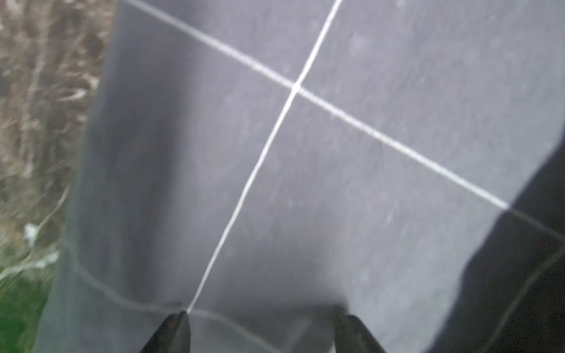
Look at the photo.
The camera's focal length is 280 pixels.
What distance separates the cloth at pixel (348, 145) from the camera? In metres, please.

Approximately 0.085 m.

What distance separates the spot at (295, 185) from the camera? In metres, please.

Approximately 0.092 m.

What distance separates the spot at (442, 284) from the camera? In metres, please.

Approximately 0.098 m.

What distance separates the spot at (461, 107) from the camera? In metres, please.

Approximately 0.079 m.

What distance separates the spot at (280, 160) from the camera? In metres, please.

Approximately 0.089 m.

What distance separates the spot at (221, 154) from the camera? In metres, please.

Approximately 0.090 m.

